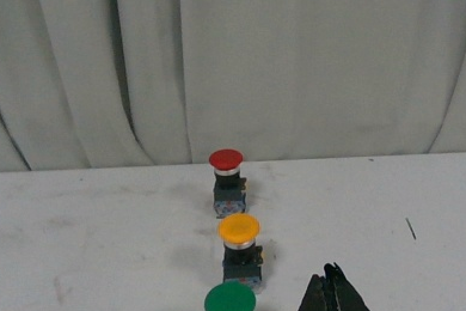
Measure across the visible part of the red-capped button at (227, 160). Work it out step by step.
Actual span ≈ 3.5 cm
Edge pixels: (209, 160), (241, 160)
Span in pixels = 241 − 209 = 32 px
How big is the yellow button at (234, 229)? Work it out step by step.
Actual span ≈ 3.5 cm
Edge pixels: (219, 229), (258, 229)
Span in pixels = 258 − 219 = 39 px
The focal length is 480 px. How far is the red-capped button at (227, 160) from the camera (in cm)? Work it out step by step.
Depth = focal length × actual span / span in pixels = 480 × 3.5 / 32 = 52.5 cm
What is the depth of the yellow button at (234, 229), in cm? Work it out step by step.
Depth = focal length × actual span / span in pixels = 480 × 3.5 / 39 = 43.1 cm
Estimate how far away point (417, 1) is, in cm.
52.3
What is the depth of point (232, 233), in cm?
41.8
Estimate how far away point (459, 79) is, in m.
0.584
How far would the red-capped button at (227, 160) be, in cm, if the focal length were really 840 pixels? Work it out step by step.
Depth = focal length × actual span / span in pixels = 840 × 3.5 / 32 = 91.9 cm
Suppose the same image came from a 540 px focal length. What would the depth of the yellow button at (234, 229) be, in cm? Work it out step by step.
Depth = focal length × actual span / span in pixels = 540 × 3.5 / 39 = 48.5 cm
